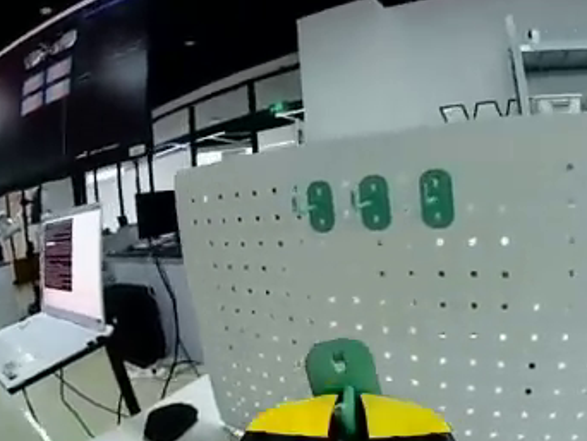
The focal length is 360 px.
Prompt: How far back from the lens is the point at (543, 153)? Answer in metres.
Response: Maybe 0.207 metres.

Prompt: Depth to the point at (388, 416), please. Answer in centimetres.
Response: Around 8.7 centimetres.

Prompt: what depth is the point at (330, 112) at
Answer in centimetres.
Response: 301.2 centimetres from the camera.

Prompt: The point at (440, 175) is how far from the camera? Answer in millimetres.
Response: Approximately 255 millimetres.

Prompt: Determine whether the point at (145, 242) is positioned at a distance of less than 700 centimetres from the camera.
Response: yes

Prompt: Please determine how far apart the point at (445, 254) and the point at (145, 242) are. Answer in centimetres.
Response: The distance is about 307.9 centimetres.

